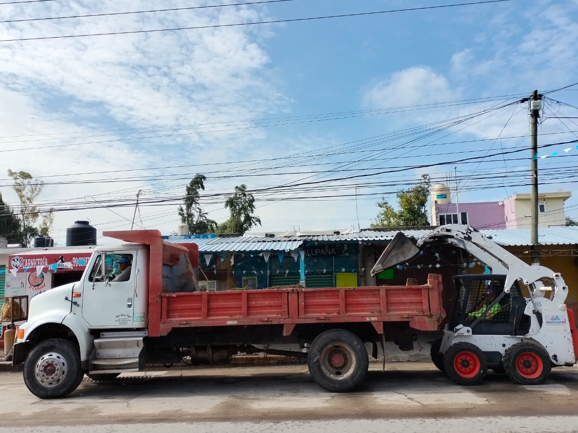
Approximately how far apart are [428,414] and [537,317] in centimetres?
335

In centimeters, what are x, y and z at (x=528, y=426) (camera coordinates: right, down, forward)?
(288, 253, 556)

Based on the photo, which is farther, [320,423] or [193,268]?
[193,268]

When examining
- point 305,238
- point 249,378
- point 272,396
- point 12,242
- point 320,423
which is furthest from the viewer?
point 12,242

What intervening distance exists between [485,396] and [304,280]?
757 cm

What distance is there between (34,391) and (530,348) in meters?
8.53

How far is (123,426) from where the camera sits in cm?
608

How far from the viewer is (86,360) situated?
796cm

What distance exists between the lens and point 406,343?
27.8ft

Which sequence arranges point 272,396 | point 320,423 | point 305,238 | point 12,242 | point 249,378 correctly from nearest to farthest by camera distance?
point 320,423
point 272,396
point 249,378
point 305,238
point 12,242

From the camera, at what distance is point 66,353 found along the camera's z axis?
7997mm

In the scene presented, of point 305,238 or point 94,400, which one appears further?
point 305,238

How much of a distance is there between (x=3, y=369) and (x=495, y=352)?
1176 cm

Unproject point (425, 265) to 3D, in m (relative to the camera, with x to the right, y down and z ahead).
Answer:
(4.66, 1.68, 15.77)

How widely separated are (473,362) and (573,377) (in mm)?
2272

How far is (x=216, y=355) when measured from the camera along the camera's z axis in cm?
862

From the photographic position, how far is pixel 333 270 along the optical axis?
51.0 feet

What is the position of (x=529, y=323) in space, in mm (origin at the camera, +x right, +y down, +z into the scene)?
(4299, 1916, 8260)

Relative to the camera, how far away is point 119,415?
6.74 m

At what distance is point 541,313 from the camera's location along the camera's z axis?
8240 mm

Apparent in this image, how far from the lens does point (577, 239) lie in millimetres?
14276

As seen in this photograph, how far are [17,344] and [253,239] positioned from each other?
845 cm

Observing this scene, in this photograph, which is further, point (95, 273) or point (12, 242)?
point (12, 242)
